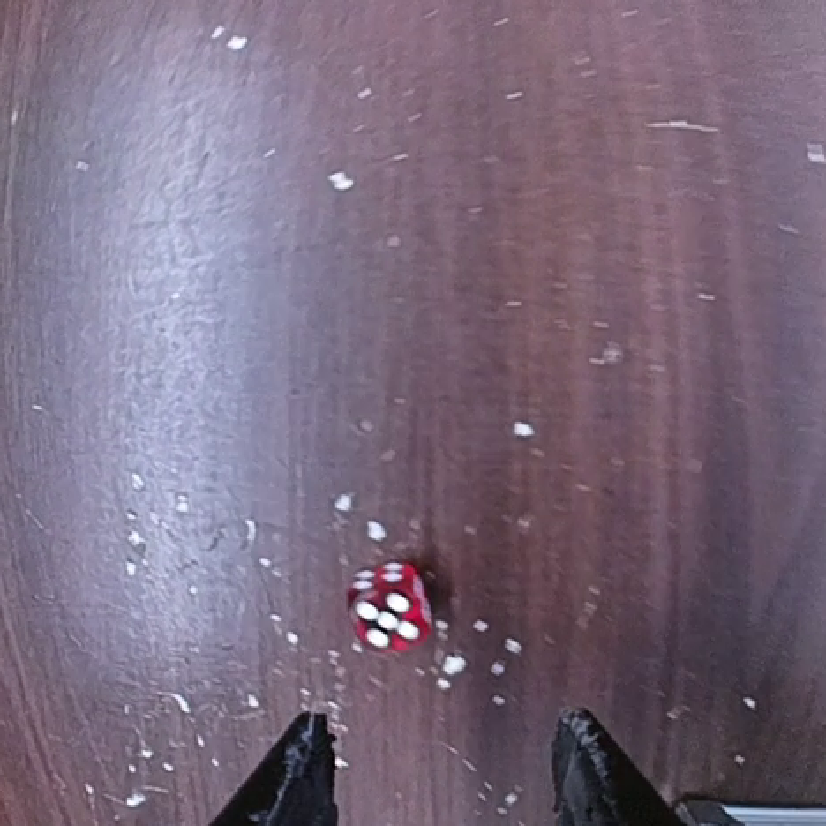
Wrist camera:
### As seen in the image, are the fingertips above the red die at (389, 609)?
no

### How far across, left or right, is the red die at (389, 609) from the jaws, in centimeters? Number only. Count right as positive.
-1.2

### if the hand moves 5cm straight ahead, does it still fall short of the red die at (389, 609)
no

